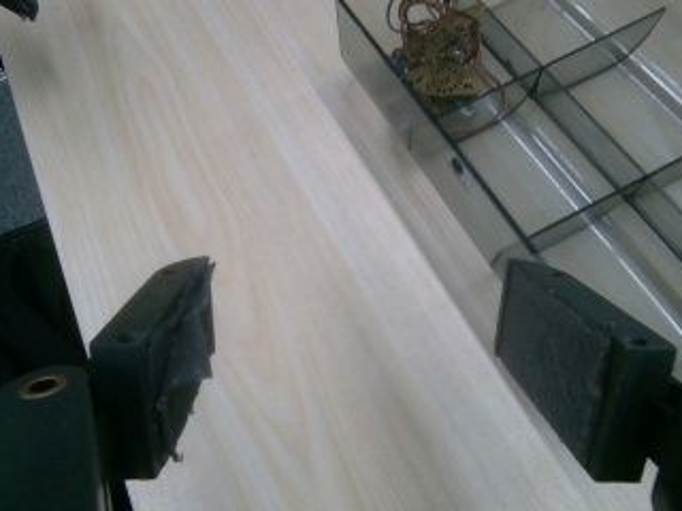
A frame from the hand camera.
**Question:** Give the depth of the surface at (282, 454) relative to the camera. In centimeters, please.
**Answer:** Close to 16.3 centimetres.

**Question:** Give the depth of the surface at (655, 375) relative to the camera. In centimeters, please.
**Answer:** Close to 6.9 centimetres.

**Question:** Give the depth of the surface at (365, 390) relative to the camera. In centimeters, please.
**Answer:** Close to 16.9 centimetres.

